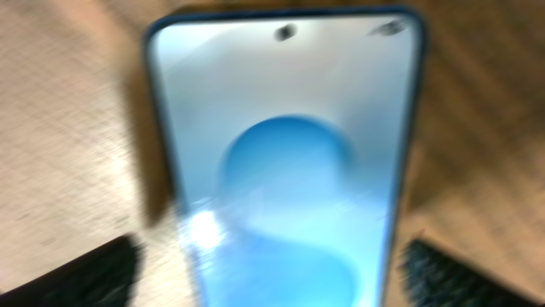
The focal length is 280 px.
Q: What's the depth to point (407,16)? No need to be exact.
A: About 8 centimeters.
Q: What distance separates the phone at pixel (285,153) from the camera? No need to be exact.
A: About 9 centimeters.
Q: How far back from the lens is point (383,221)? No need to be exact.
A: About 10 centimeters.
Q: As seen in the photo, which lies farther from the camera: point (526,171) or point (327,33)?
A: Point (526,171).
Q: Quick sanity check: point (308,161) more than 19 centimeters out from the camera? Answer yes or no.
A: No.
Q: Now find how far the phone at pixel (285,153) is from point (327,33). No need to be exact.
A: About 4 centimeters.
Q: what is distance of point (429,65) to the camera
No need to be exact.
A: About 9 centimeters.
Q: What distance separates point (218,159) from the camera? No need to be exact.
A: About 9 centimeters.
